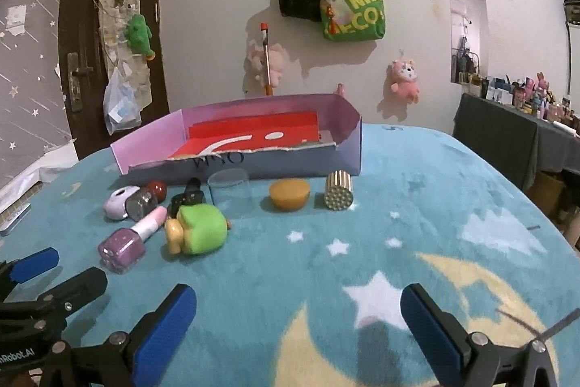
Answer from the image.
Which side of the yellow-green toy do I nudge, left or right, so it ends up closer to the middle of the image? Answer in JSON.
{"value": "left"}
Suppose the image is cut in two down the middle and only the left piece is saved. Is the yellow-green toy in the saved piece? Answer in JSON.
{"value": "yes"}
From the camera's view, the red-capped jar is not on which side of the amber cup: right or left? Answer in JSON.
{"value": "right"}
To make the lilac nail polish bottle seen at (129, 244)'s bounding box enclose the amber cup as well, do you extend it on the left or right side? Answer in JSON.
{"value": "right"}
